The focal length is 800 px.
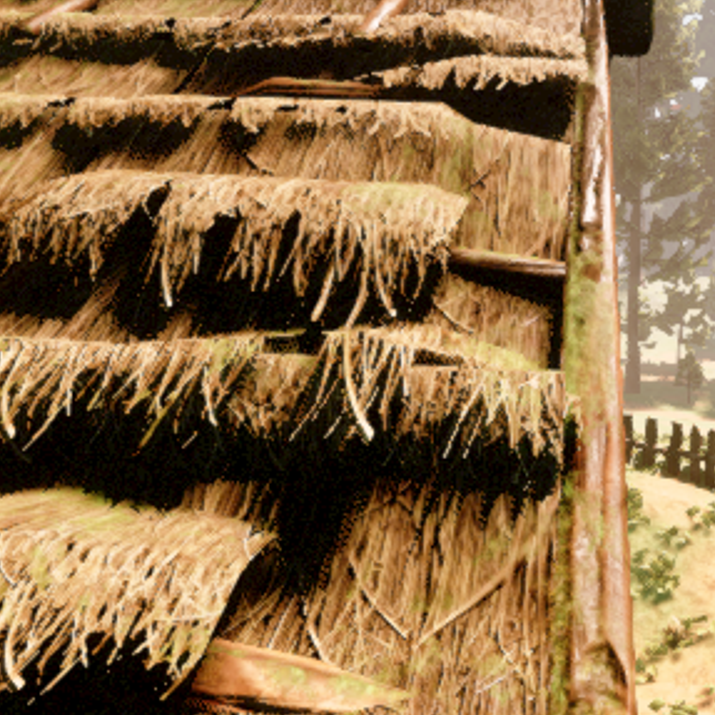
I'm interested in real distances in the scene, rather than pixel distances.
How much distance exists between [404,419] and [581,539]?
1.75 feet

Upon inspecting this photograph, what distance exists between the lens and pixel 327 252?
9.62 feet

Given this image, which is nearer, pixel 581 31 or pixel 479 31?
pixel 479 31

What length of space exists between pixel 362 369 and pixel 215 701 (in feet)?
2.56

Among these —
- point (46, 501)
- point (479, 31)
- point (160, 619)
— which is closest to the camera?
point (160, 619)

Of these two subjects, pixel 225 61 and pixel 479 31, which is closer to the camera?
pixel 479 31

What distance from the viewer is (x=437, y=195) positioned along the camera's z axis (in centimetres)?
291

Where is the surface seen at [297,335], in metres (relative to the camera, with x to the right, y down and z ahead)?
(-0.17, -0.09, 2.67)

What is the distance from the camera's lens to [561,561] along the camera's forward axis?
1933 mm

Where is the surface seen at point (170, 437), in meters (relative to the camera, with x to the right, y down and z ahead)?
(-0.47, 0.18, 2.31)

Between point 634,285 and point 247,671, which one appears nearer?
point 247,671

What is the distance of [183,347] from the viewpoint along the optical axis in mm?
2374

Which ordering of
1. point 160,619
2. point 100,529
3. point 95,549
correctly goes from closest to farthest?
point 160,619, point 95,549, point 100,529

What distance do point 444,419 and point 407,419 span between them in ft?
0.37

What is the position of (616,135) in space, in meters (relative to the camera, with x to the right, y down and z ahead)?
(18.06, -15.32, 51.80)

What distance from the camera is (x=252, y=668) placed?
71.4 inches

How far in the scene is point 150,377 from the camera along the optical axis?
2.41 m

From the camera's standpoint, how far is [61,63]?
14.8ft

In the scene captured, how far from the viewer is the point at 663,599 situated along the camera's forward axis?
599 inches

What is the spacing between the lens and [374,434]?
223 cm

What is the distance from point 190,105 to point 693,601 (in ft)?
47.1

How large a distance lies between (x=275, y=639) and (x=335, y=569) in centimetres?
20

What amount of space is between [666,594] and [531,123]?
45.4ft
